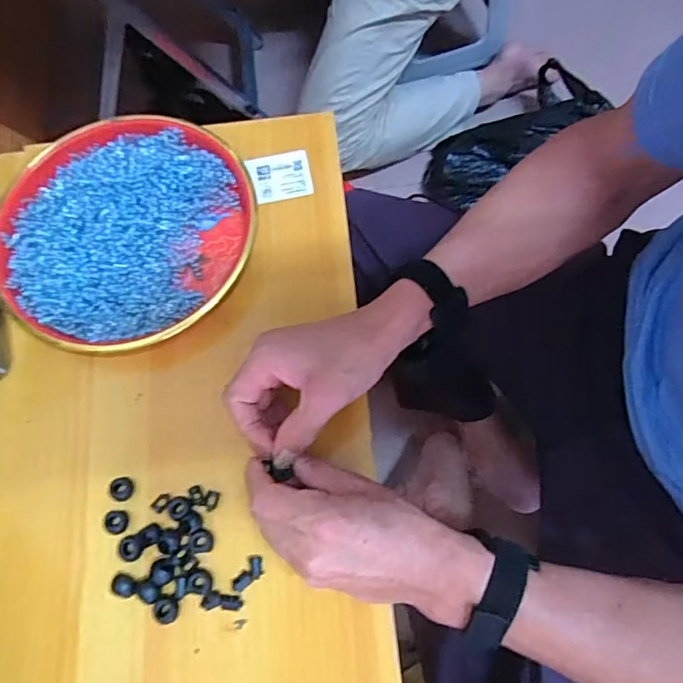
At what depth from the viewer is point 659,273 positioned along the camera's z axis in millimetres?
386

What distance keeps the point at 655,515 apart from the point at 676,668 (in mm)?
198

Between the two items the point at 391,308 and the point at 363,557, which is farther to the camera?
the point at 391,308

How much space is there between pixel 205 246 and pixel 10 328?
16.1cm

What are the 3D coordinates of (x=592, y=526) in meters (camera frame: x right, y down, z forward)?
(0.225, 0.165, 0.464)

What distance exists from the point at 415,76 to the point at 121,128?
624mm

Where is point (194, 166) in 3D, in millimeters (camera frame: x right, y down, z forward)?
(-126, -150, 460)

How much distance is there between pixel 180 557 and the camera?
371 millimetres

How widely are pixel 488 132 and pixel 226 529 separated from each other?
800 mm

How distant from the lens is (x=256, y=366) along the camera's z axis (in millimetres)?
343

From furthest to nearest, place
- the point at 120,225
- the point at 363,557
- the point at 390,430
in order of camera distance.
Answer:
the point at 390,430, the point at 120,225, the point at 363,557

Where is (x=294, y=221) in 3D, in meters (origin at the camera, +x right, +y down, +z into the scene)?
(-0.041, -0.104, 0.463)

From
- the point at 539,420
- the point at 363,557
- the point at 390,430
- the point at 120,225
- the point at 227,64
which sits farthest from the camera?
the point at 227,64

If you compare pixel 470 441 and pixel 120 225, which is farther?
pixel 470 441

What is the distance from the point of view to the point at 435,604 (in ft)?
1.08

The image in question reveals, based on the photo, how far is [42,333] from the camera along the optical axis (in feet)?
1.36

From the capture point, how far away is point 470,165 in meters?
0.92

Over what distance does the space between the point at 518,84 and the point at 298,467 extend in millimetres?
897

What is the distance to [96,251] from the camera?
1.399ft

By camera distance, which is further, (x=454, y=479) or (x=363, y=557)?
(x=454, y=479)

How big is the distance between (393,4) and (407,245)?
1.274ft

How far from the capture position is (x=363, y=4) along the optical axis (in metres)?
0.75

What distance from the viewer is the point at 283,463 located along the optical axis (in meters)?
0.35
